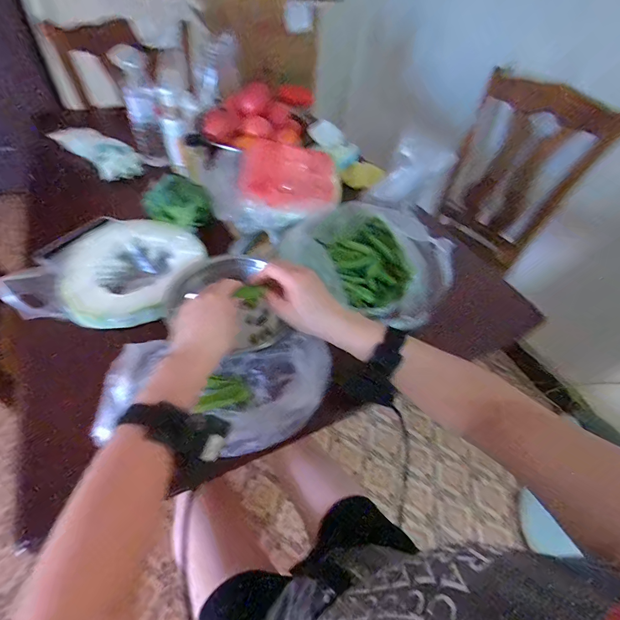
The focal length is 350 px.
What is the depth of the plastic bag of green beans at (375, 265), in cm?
59.8
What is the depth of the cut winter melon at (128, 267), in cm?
58.1
